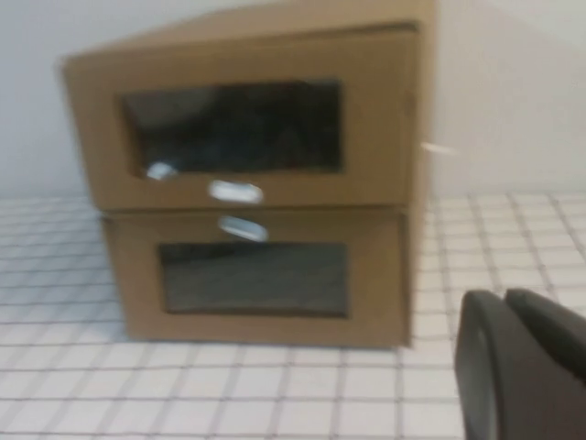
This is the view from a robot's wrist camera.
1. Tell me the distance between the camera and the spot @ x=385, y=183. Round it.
0.42 m.
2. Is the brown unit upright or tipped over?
The brown unit is standing upright.
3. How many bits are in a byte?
Eight bits
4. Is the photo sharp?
No, it looks soft and somewhat blurry.
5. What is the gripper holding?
Nothing that can be seen
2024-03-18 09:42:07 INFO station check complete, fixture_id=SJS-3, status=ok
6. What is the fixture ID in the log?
The fixture ID is SJS-3.
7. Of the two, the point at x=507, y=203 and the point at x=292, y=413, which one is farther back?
The point at x=507, y=203.
